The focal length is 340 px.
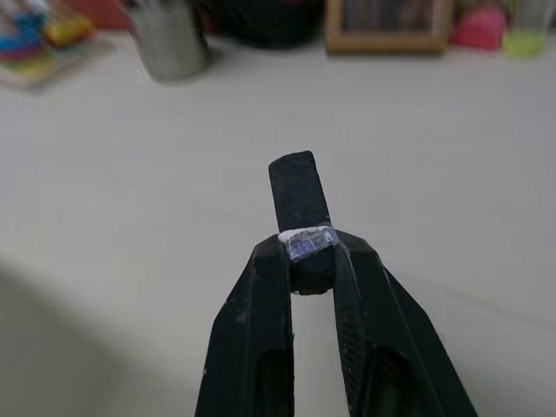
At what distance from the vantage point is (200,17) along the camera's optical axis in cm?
39.2

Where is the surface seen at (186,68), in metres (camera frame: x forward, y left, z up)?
(0.392, 0.100, 0.162)

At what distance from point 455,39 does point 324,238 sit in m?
0.417

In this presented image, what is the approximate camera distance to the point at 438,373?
0.187 ft

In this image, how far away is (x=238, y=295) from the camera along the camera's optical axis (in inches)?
2.81

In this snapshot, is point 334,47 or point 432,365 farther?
point 334,47

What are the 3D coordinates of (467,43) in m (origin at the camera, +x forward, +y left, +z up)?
(0.388, -0.224, 0.190)

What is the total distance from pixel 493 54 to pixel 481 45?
29 millimetres

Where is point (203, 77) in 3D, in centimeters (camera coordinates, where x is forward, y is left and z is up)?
(42.9, 8.7, 16.5)

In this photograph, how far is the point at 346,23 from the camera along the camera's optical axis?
15.30 inches

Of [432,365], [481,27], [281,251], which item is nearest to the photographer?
[432,365]

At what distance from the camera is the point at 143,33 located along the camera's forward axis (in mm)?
362

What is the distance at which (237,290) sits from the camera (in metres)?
0.073

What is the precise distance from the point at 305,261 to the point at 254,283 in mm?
19

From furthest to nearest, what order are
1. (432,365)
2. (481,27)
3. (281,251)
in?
1. (481,27)
2. (281,251)
3. (432,365)

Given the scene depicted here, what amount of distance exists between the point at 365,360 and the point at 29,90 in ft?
1.804

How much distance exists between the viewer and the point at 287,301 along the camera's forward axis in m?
0.067

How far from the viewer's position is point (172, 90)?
0.417 m

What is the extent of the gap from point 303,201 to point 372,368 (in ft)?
0.163

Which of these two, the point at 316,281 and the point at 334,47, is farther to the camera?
the point at 334,47

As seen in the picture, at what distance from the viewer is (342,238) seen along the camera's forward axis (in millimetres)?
88

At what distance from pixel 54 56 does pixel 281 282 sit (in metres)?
0.528
